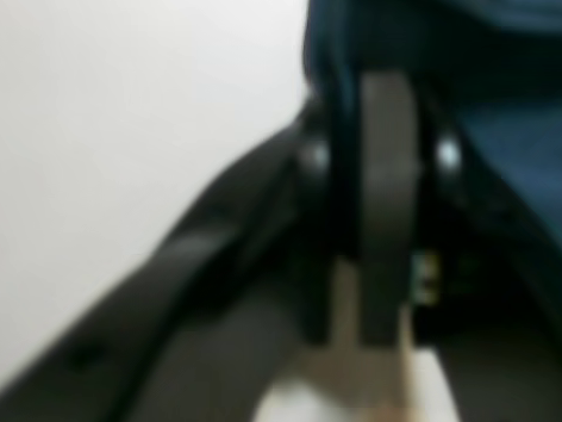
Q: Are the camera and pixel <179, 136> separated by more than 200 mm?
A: no
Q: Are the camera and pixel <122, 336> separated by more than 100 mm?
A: no
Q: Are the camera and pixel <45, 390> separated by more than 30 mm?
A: yes
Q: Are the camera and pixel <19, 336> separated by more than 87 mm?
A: yes
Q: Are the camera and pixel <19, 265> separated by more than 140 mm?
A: no
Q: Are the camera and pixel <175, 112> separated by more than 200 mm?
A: no
